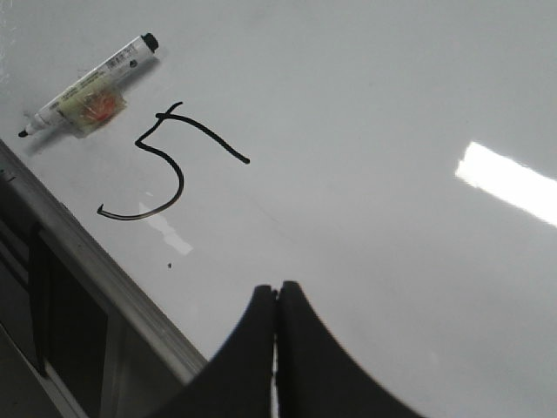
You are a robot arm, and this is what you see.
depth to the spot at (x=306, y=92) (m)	0.305
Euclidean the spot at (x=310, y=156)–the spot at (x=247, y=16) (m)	0.137
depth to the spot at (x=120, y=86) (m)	0.355
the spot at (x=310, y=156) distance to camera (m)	0.288
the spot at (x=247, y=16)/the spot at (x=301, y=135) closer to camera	spot at (x=301, y=135)
